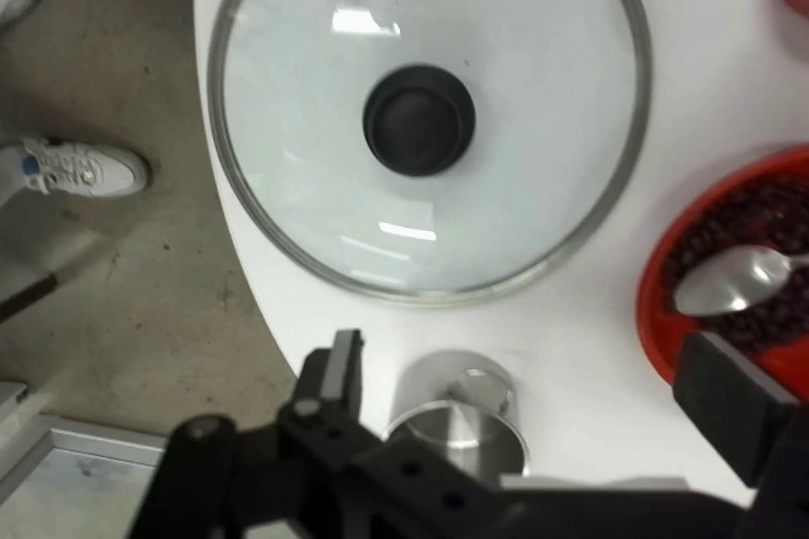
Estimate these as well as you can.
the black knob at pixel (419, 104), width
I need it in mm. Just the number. 59
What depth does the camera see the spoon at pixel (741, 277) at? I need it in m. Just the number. 0.34
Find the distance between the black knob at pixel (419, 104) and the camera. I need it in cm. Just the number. 30
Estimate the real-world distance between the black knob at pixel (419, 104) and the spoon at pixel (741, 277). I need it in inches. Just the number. 8
